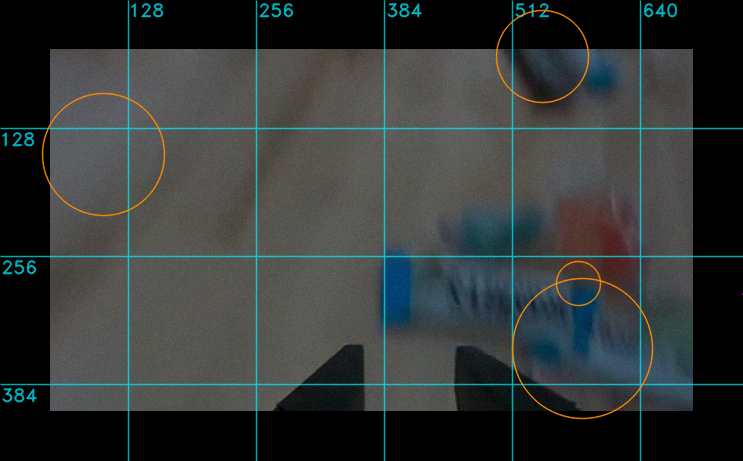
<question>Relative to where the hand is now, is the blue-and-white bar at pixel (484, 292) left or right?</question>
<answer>right</answer>
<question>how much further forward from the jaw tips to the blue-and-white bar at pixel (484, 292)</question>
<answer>92 mm</answer>
